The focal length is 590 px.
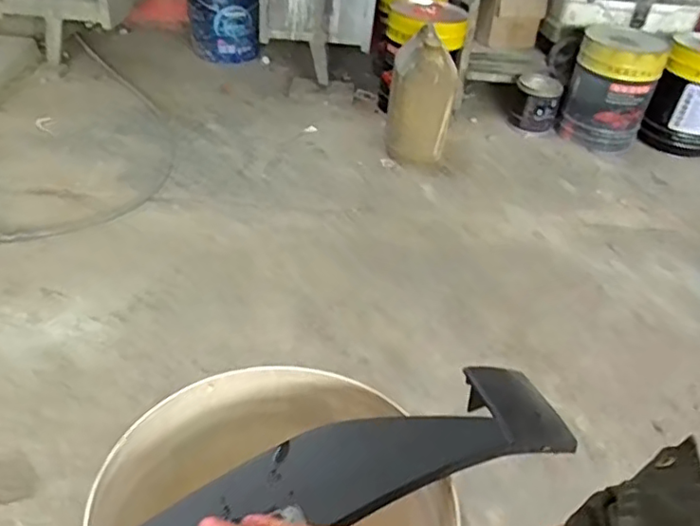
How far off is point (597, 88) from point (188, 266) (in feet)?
4.266

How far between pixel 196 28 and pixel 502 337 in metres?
1.575

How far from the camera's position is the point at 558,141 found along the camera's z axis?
1910 mm

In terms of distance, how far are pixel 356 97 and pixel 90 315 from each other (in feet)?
4.025

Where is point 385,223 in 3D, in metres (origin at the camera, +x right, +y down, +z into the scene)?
(0.093, -0.103, 1.550)

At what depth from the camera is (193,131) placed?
1755 mm

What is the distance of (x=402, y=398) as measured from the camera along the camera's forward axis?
1058mm

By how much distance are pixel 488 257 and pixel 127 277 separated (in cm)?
80.2

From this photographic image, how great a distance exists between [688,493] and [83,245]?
1231 millimetres

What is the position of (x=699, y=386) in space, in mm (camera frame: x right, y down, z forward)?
(664, 235, 1125)

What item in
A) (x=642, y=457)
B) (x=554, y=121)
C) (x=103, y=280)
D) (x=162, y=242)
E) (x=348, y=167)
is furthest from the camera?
(x=554, y=121)

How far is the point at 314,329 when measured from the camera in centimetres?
118.4

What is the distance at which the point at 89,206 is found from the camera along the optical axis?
1428mm

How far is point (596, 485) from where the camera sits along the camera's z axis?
0.964m

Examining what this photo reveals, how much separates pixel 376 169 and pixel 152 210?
0.656m

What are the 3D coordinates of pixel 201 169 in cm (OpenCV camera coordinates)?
(-40.7, -25.6, 162.2)

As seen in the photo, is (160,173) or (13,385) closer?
(13,385)

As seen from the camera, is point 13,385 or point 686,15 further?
point 686,15

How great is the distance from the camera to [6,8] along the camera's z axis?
71.91 inches

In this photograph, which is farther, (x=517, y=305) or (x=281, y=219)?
(x=281, y=219)

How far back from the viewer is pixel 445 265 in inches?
53.81

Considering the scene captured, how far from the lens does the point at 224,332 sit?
3.826ft

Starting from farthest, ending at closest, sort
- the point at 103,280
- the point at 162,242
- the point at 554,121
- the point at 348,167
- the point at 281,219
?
the point at 554,121 → the point at 348,167 → the point at 281,219 → the point at 162,242 → the point at 103,280
